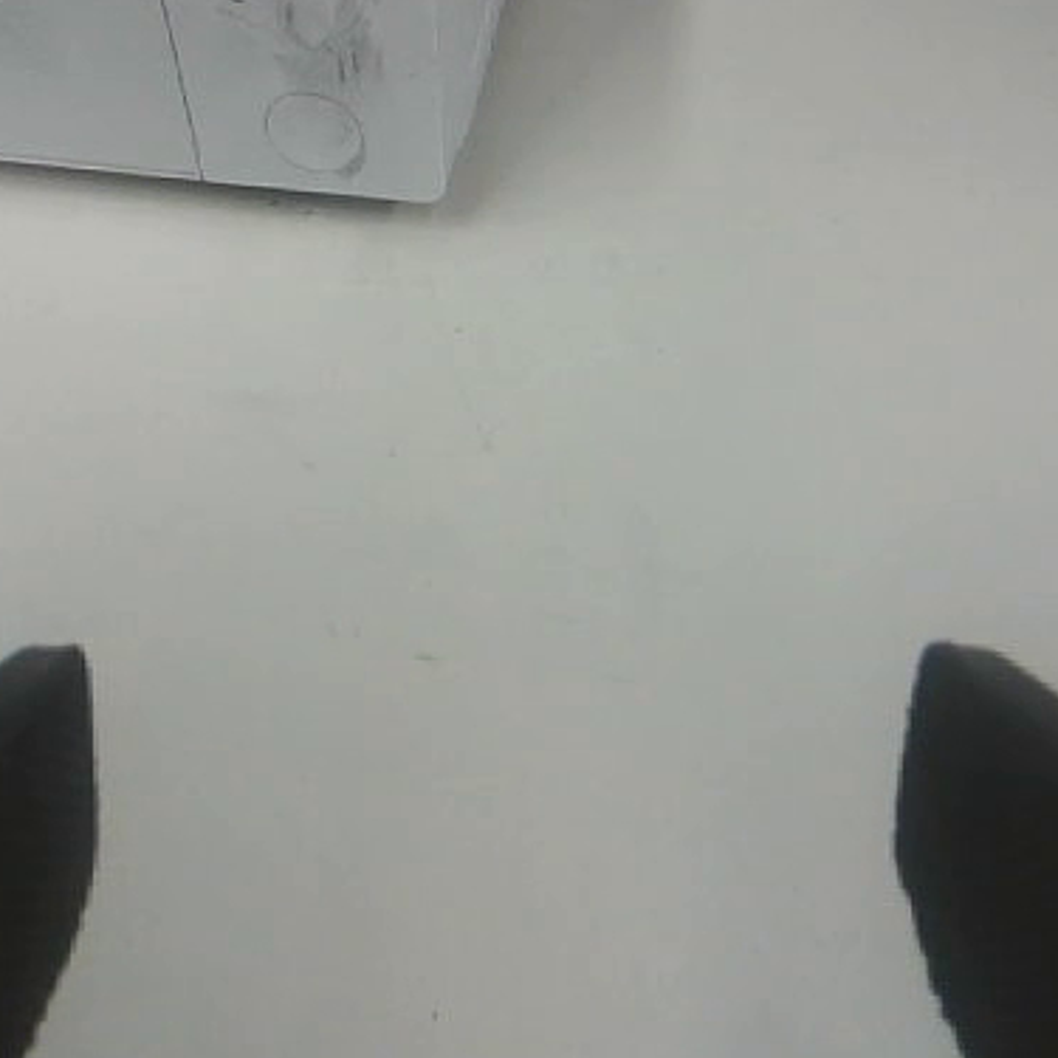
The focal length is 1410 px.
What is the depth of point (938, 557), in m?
0.440
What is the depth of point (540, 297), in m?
0.515
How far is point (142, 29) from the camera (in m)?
0.483
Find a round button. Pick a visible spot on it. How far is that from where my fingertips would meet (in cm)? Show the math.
Where the fingertips would meet: at (499, 746), depth ≈ 12.0 cm
Round button: at (314, 131), depth ≈ 50.5 cm
Ahead = object depth − fingertip depth = 50.5 − 12.0 = 38.5 cm
Right of the fingertips ≈ -6.6 cm
Down from the fingertips ≈ -12.1 cm
Straight-line distance = √(ahead² + right² + down²) = √(38.5² + (-6.6)² + (-12.1)²) = 40.9 cm
